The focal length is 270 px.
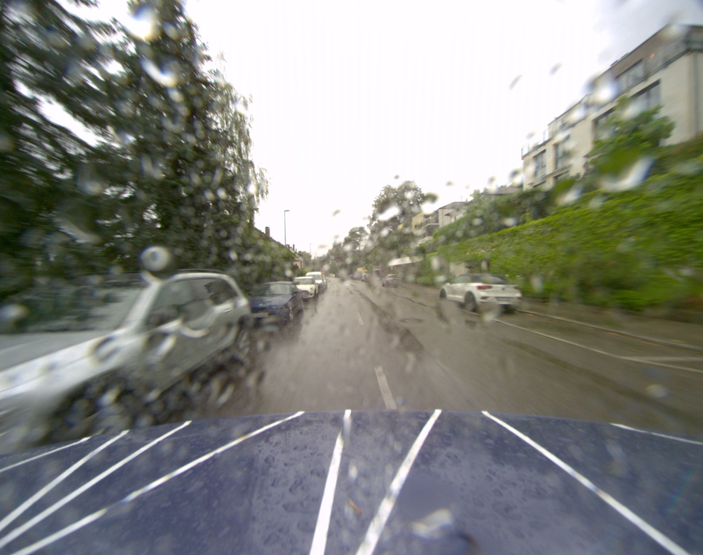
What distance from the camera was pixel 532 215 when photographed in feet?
50.5

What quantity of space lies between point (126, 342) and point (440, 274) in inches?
1007

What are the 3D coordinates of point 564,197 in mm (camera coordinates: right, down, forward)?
(10289, -3880, 12957)

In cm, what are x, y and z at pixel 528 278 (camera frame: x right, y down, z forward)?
(1030, 3, 1562)

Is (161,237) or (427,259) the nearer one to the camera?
(161,237)

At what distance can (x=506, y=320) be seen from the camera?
9463mm

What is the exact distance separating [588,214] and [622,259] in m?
3.70

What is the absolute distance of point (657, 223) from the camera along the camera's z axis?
9.05 metres

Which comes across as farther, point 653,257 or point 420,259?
point 420,259

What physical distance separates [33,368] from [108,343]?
1.41 feet

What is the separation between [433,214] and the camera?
59.9 m

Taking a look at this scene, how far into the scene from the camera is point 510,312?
1033cm

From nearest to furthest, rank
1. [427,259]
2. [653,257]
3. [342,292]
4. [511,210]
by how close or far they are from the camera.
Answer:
[653,257], [511,210], [342,292], [427,259]

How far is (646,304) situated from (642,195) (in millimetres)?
4418

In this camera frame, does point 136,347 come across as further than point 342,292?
No

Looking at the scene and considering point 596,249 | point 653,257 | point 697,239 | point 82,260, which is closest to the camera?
point 82,260

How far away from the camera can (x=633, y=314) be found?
8406mm

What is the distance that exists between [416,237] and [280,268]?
43617 mm

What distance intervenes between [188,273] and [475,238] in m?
20.2

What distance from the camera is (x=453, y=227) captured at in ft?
84.1

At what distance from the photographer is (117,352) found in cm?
232

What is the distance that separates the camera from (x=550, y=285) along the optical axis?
12.4 metres

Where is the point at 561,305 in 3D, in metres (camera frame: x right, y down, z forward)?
(9.12, 1.22, 11.67)
